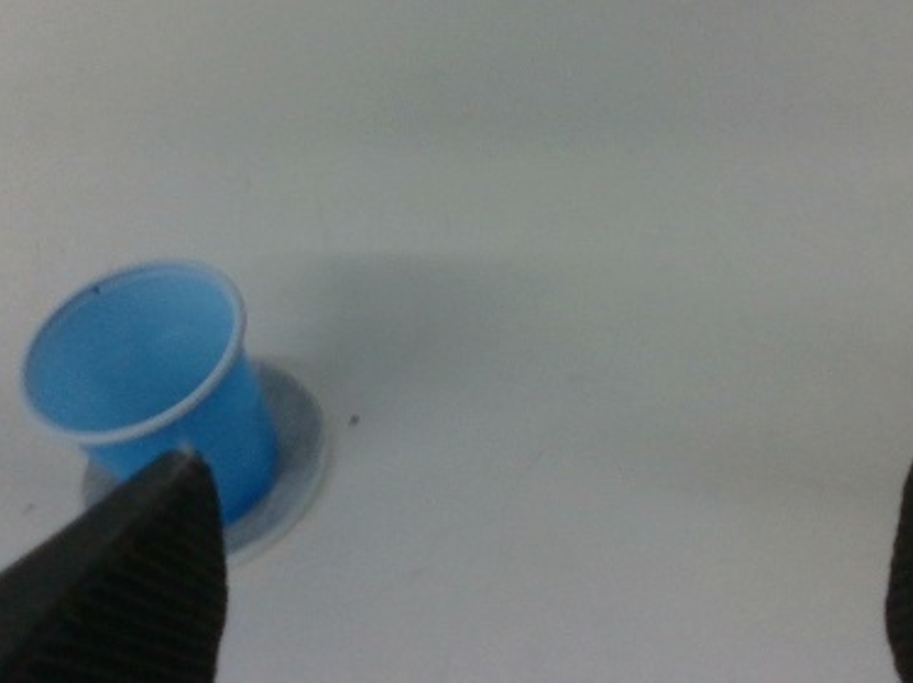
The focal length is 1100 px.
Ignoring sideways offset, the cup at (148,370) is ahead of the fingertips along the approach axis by 9.3 in.
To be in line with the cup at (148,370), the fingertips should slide 4.9 in left.
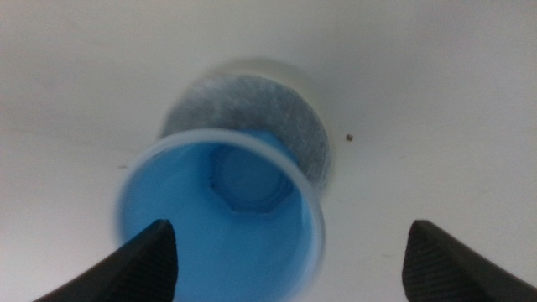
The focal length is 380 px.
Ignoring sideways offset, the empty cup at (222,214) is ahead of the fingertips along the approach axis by 2.9 in.
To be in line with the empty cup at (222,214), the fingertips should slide 1.2 in left.
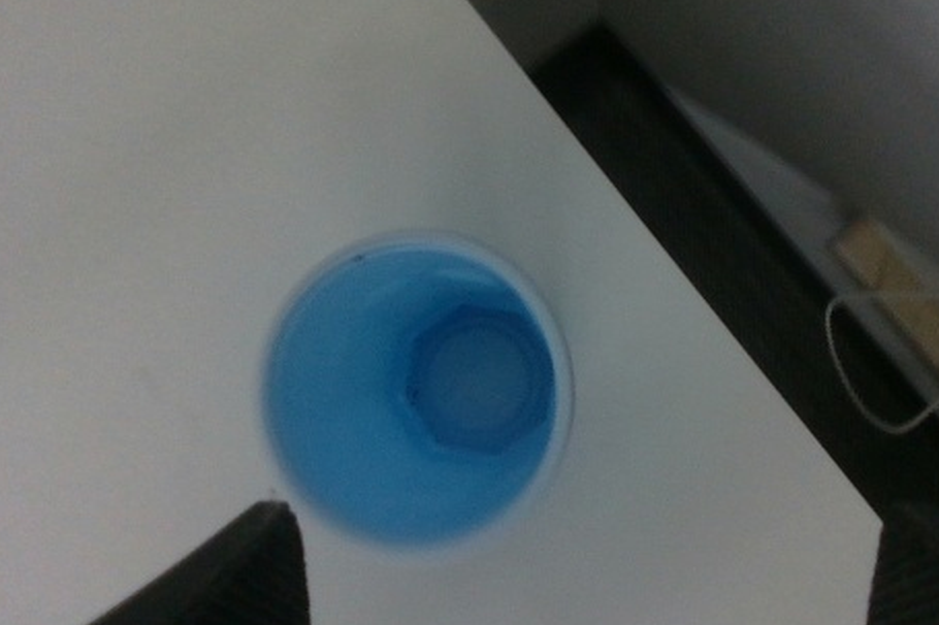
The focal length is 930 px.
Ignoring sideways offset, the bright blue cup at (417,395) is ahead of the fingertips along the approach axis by 5.8 in.
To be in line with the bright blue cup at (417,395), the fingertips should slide 1.6 in left.
